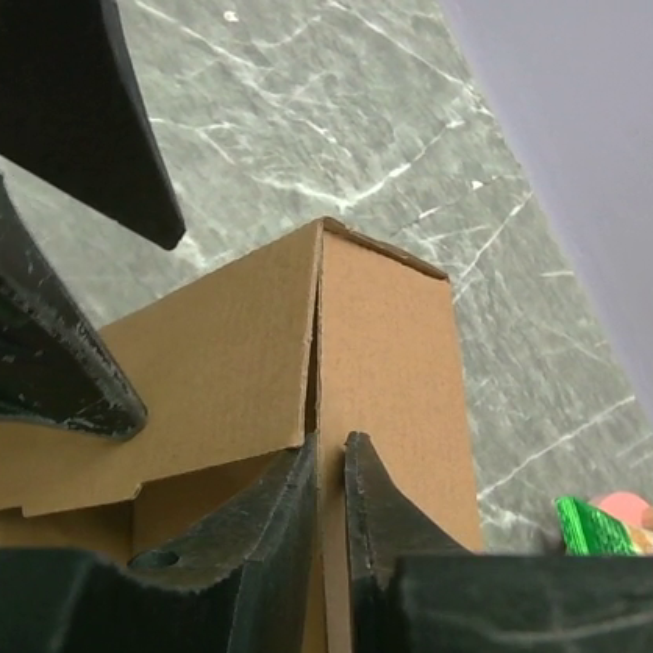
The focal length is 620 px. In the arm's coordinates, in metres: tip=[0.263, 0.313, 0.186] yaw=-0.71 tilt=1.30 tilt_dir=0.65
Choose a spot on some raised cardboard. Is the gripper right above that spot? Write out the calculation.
Raised cardboard: at (388, 358)
Where the gripper would land: (328, 447)
Gap right in the image ≈ 0.018 m
Gap up in the image ≈ 0.026 m
Image right, in the arm's axes = (cos(yaw), sin(yaw)) = (cos(-0.71), sin(-0.71)) = (0.758, -0.652)
Image up, in the arm's axes = (-sin(yaw), cos(yaw)) = (0.652, 0.758)
Move = gap right × image right + gap up × image up = 0.018 × (0.758, -0.652) + 0.026 × (0.652, 0.758) = (0.031, 0.008) m
Target = tip + move = (0.263, 0.313) + (0.031, 0.008) = (0.294, 0.321) m
Distance to move = √(0.031² + 0.008²) = 0.032 m
Lined up (within 0.02 m)? 0.032 ≥ 0.02, so no
